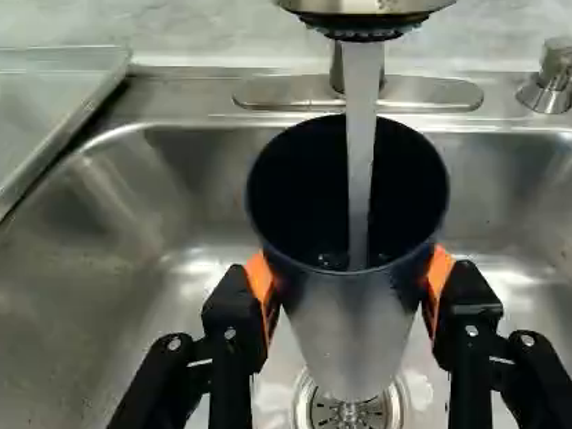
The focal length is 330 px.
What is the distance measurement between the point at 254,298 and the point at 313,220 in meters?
0.047

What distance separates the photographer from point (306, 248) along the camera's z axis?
0.548ft

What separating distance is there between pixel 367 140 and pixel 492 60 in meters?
0.347

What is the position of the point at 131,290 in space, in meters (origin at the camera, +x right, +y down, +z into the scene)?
(-0.164, 0.081, 0.403)

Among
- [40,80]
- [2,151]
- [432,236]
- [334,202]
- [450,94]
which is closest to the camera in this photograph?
[432,236]

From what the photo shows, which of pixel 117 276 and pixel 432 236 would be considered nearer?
pixel 432 236

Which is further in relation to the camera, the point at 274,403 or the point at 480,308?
the point at 274,403

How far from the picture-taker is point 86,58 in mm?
412

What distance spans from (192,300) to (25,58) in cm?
35.1

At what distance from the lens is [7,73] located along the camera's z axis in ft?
1.464

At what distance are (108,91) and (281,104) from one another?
17.6cm

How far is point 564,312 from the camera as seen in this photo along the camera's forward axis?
1.088 feet

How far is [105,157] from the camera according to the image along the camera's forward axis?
0.353m

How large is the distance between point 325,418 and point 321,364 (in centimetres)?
25.4

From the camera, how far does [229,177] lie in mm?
384

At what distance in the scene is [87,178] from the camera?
0.344m

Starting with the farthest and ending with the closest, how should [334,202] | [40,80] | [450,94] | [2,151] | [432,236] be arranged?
[40,80] > [2,151] > [450,94] > [334,202] > [432,236]

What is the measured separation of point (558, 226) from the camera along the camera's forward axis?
0.312 m

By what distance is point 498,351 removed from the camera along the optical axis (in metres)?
0.112

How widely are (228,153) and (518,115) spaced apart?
300 mm

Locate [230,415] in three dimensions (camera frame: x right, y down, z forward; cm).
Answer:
(-1.5, 5.8, 10.5)

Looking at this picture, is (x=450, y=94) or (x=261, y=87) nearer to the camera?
(x=450, y=94)

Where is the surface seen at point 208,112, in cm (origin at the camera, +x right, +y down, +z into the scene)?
(-7.8, -10.6, 35.3)
